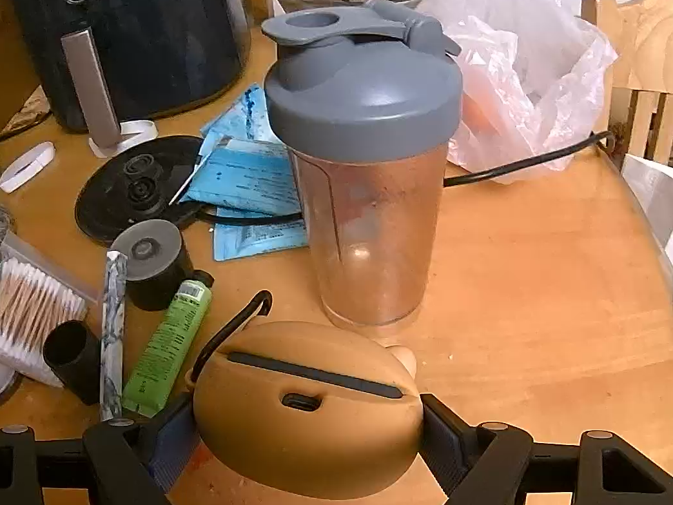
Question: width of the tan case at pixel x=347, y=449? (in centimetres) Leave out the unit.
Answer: 5.6

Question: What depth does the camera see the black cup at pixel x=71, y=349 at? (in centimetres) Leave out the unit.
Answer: 26.5

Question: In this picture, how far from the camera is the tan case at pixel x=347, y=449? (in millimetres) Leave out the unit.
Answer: 106

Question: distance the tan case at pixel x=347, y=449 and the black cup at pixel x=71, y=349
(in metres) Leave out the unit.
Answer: 0.228

